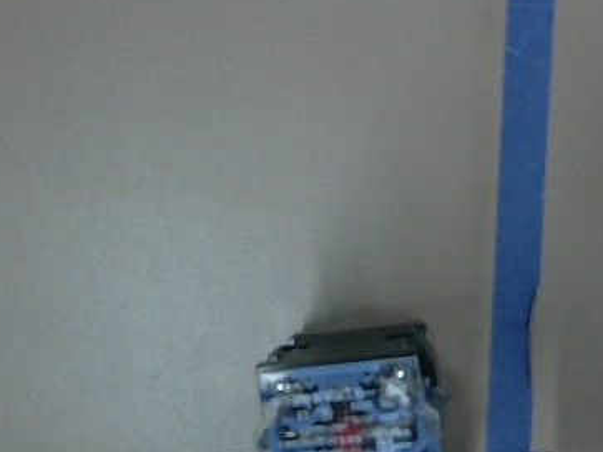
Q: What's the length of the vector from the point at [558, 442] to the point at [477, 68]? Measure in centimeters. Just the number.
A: 8.4
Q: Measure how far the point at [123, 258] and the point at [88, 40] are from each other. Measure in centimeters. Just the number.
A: 5.1
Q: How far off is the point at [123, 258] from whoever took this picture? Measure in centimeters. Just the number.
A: 18.4
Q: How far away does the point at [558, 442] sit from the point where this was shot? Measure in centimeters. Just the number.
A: 17.0
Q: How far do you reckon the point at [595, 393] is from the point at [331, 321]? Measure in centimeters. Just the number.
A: 6.0
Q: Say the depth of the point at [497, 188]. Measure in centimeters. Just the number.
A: 16.6
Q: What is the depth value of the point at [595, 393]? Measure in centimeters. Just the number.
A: 16.8
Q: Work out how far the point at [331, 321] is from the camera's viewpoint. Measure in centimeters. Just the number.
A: 17.7
